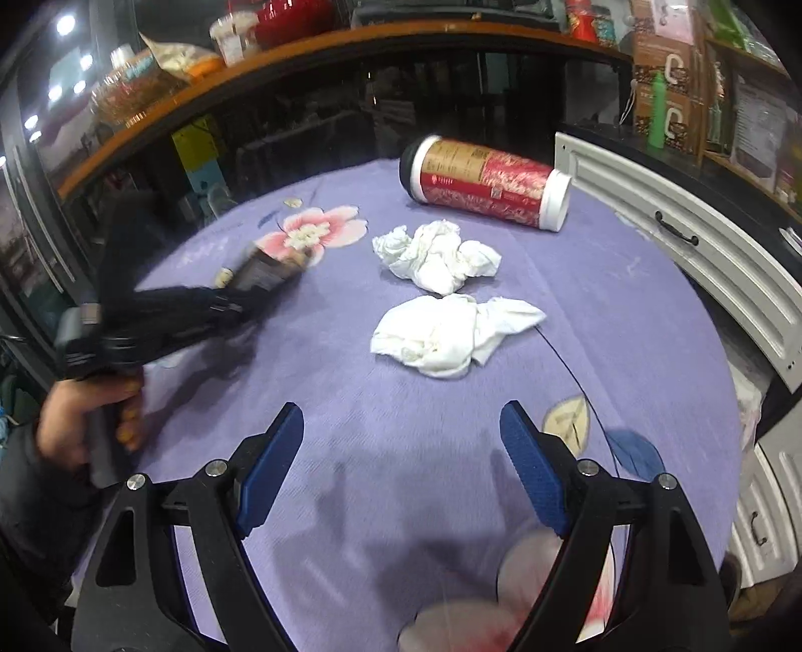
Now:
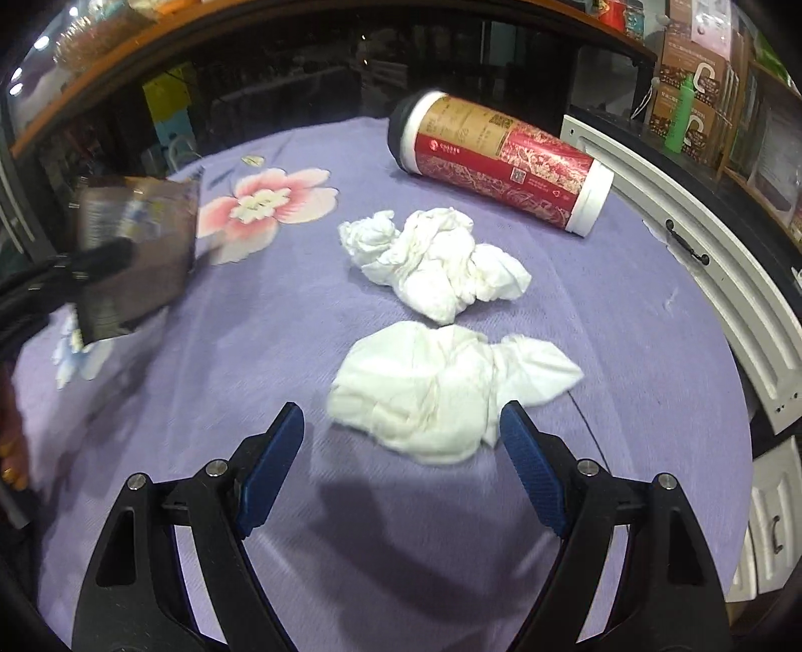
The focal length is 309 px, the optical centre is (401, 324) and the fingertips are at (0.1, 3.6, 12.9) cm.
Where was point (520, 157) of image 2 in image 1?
[496, 179]
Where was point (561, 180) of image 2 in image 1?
[527, 190]
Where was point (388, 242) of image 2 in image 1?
[404, 246]
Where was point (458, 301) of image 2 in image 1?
[454, 279]
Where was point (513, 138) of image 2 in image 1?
[489, 165]
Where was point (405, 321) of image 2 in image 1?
[421, 296]
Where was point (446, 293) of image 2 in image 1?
[445, 274]
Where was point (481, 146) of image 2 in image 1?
[467, 175]
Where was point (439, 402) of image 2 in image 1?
[441, 334]
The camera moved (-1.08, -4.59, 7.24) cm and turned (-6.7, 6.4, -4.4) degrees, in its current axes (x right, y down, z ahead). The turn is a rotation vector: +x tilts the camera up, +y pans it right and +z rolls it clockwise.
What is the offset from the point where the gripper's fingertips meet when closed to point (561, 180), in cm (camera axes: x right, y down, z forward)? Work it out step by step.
In image 1: (527, 190)
Lens distortion: too large to triangulate
Depth by eye ≈ 17.7 cm
Right of the camera ≈ 11.1 cm
Down from the camera ≈ -10.0 cm
From the fingertips = (right, down, depth) - fingertips = (11.1, -10.0, 17.7) - (0.1, 3.6, 12.9) = (11.0, -13.6, 4.8) cm
Would the fingertips close on that exact spot? no
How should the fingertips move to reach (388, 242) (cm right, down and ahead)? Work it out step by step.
In image 1: (404, 246)
Lens distortion: small
Without the rotation = (404, 246) rotated by (6.7, -6.4, 4.4) degrees = (377, 205)
Parallax in y = 205 - 242 = -37 px
Pixels from centre = 205 - 324 = -119 px
Depth = (focal length * move down - pixels from centre * move ahead) / parallax = (309 * (-4.59) - (-119) * 7.24) / (-37) = (-1418.31 - (-861.56)) / (-37) = -556.75 / (-37) = 15.0 cm
Right of the camera = (x - centre x) * depth / focal length = (388 - 401) * 15.0 / 309 = -0.6 cm
Down from the camera = (y - centre y) * depth / focal length = (242 - 324) * 15.0 / 309 = -4.0 cm
From the fingertips = (right, down, depth) - fingertips = (-0.6, -4.0, 15.0) - (0.1, 3.6, 12.9) = (-0.7, -7.6, 2.1) cm
Would the fingertips close on that exact spot? no
